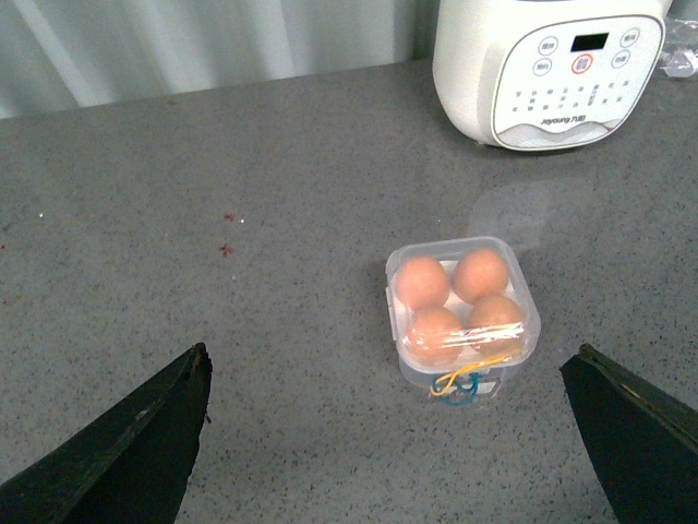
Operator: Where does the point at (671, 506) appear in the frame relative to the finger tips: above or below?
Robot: In the frame, the point at (671, 506) is below the finger tips.
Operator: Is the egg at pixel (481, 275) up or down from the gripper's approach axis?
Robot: It's down in the gripper's frame.
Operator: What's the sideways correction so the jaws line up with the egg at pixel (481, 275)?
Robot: Estimate: 3.6 inches right.
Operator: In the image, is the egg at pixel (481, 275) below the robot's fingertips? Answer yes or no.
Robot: No.
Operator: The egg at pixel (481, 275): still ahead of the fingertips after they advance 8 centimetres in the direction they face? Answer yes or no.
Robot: Yes.
